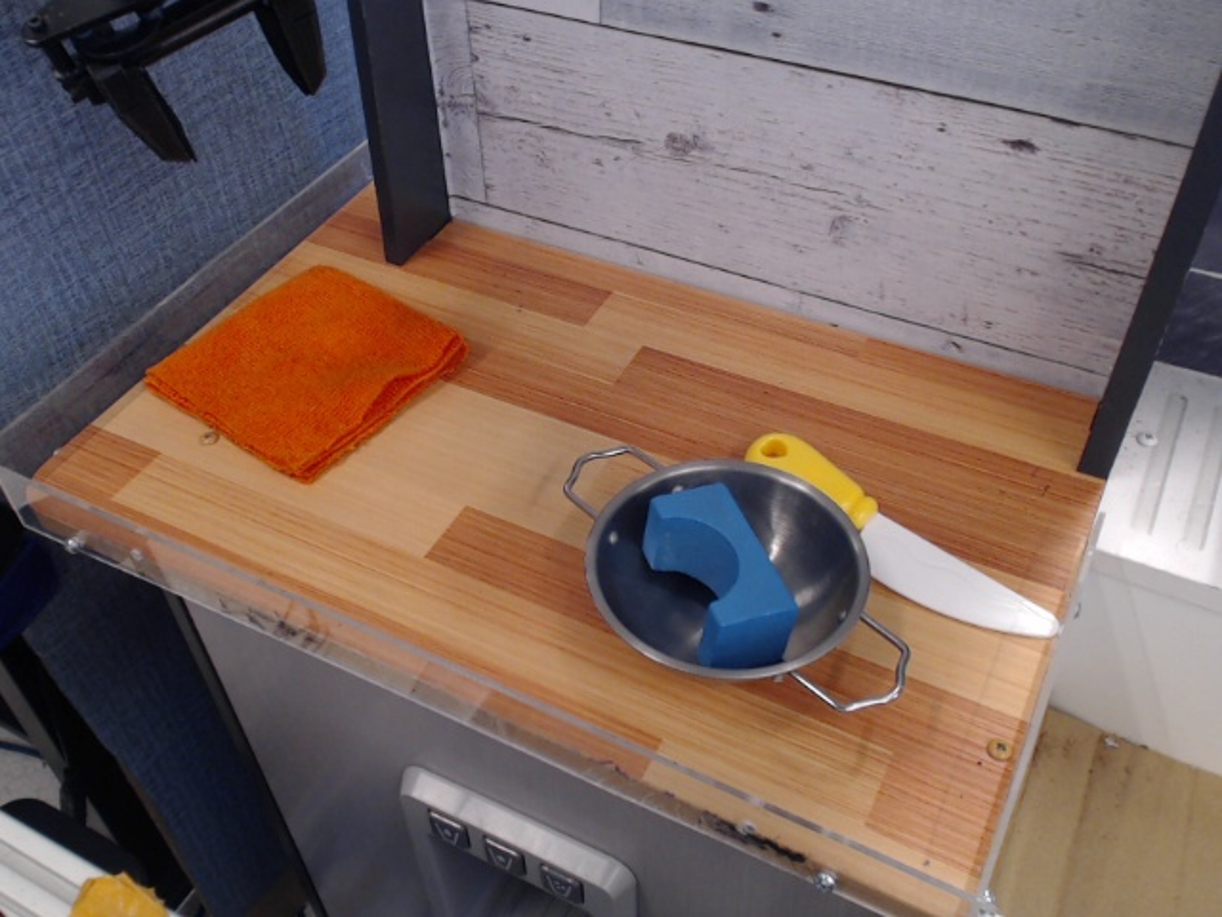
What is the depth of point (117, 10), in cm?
38.1
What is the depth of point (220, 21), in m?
0.41
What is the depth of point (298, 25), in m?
0.42
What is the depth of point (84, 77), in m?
0.40
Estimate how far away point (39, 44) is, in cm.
37.8
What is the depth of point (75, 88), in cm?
39.7
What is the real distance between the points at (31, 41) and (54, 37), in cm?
0.7
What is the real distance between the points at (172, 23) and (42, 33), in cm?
4.2
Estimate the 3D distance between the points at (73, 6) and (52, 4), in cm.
0.8
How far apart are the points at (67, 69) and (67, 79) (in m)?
0.003
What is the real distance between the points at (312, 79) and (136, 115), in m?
0.07
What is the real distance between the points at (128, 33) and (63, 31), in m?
0.03
